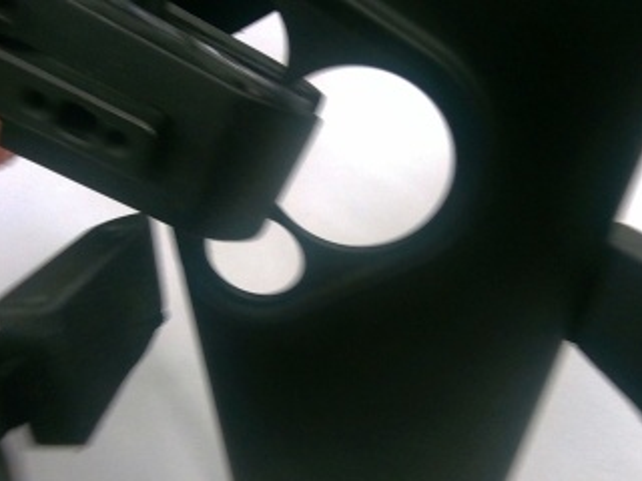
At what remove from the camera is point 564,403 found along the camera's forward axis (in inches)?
7.56

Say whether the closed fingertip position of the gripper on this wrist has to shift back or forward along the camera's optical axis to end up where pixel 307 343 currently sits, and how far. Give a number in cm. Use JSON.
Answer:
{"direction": "back", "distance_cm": 2.5}

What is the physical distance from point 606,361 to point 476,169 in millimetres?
43

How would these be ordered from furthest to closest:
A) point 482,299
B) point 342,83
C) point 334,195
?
point 342,83 > point 334,195 > point 482,299

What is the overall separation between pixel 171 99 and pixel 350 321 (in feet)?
0.168

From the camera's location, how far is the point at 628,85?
0.064 metres

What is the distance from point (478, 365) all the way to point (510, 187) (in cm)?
3.8

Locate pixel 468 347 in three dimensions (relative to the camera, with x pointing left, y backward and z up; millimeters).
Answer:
(-29, -85, -21)

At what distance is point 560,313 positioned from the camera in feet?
0.269

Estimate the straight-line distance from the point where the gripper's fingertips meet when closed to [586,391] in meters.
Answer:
0.150

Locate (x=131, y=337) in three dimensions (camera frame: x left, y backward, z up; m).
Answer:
(0.033, -0.075, -0.017)

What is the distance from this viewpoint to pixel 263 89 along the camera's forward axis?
0.199ft

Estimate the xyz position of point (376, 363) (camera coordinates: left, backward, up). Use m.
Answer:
(-0.011, -0.088, -0.025)

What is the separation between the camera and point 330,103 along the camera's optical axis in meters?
0.356

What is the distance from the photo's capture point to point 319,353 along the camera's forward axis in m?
0.088

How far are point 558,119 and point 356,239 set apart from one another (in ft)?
0.664

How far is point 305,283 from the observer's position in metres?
0.083

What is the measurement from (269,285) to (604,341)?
0.196 meters

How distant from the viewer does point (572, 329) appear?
0.275 feet

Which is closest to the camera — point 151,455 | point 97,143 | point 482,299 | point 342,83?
point 97,143

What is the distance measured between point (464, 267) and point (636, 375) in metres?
0.033

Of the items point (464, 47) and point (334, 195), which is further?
point (334, 195)

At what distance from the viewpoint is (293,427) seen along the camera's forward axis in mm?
97

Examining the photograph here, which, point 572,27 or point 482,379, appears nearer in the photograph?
point 572,27

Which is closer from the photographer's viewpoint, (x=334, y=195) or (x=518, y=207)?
(x=518, y=207)

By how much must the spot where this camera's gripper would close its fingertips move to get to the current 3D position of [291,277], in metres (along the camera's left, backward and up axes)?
(0.026, -0.144, -0.015)

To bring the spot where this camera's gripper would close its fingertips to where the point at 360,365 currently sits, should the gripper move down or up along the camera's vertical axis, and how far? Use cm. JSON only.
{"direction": "down", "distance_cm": 1.9}
